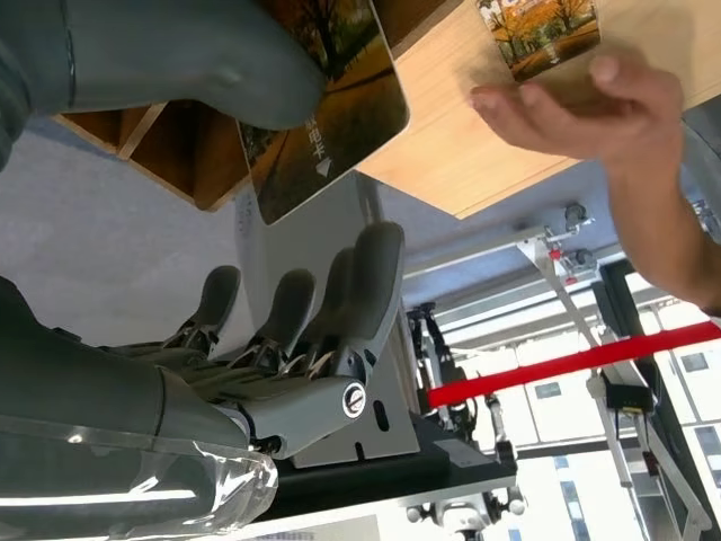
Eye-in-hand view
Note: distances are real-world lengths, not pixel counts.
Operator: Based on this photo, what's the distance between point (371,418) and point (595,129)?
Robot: Looks like 52.3 cm.
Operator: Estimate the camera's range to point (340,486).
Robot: 66.6 cm.
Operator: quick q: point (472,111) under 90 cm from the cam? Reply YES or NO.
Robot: YES
